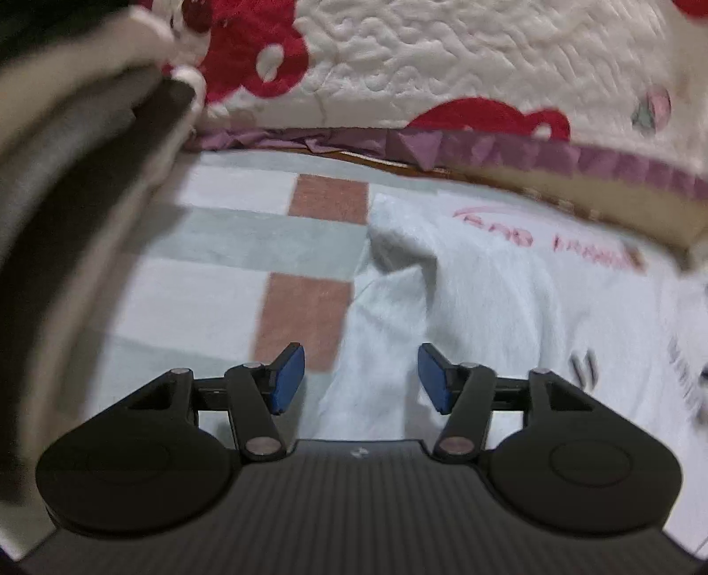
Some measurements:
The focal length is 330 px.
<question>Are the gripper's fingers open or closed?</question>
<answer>The gripper's fingers are open, with a gap between them.</answer>
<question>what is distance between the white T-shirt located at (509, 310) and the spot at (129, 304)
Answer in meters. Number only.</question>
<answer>0.246</answer>
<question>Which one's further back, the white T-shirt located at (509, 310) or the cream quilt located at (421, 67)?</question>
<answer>cream quilt</answer>
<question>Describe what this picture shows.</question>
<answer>A black gripper with blue fingertips is over a rumpled white cloth on a checked surface, with a quilted cream fabric with red shapes and purple trim behind it and a stack of dark and beige fabric-like layers on the left.</answer>
